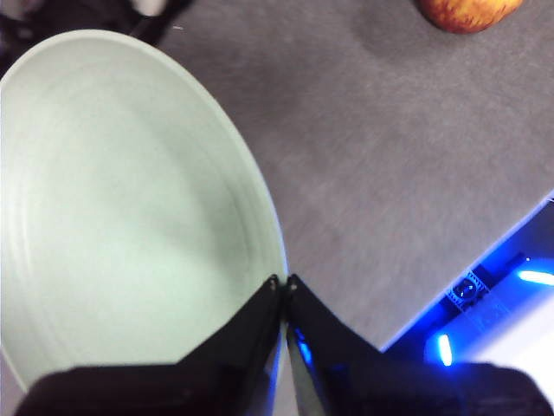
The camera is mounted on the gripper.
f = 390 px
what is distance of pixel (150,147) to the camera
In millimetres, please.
167
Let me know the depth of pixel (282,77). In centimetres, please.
32
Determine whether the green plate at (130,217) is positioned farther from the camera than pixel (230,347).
Yes
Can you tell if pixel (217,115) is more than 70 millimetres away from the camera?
Yes
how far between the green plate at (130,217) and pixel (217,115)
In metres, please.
0.08
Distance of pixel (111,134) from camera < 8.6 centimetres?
No
